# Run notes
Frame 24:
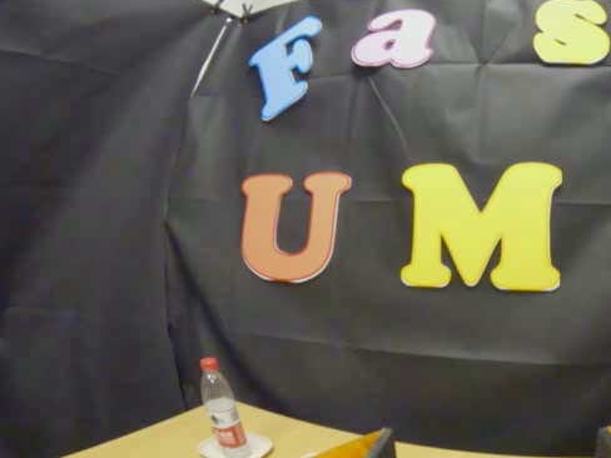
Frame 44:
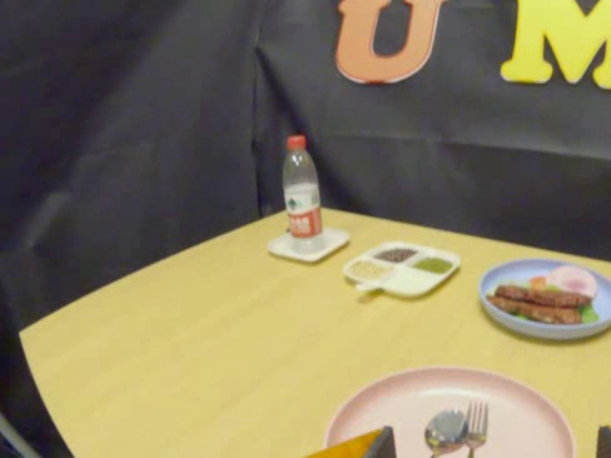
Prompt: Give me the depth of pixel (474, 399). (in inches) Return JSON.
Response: {"estimate_in": 12.7}

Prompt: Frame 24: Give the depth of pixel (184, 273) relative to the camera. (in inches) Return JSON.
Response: {"estimate_in": 45.7}

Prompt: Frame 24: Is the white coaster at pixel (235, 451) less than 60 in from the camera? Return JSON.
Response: {"estimate": true}

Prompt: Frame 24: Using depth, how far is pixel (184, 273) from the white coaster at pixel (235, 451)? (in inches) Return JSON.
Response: {"estimate_in": 24.8}

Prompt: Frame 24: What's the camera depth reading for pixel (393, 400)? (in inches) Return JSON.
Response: {"estimate_in": 32.0}

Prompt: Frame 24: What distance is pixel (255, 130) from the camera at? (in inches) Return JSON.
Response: {"estimate_in": 45.1}

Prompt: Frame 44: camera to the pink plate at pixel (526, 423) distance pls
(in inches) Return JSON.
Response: {"estimate_in": 10.7}

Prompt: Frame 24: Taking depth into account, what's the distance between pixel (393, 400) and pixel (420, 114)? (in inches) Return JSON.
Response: {"estimate_in": 29.4}

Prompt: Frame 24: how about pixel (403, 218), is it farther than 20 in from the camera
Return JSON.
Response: {"estimate": true}

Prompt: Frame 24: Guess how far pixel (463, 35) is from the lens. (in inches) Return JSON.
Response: {"estimate_in": 34.0}

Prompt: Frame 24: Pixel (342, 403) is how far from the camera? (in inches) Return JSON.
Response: {"estimate_in": 34.6}

